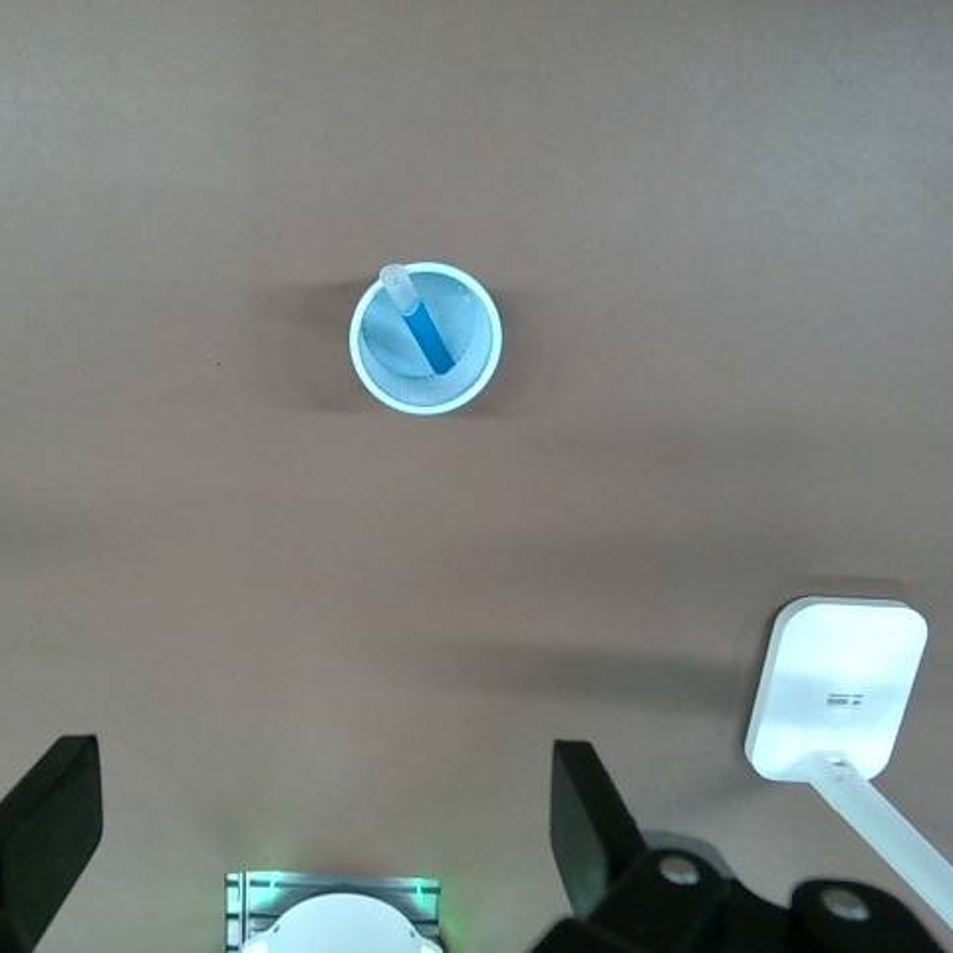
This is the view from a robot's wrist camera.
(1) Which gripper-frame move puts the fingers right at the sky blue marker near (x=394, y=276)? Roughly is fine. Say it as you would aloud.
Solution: Right two centimetres, up fourteen centimetres and forward twenty-nine centimetres
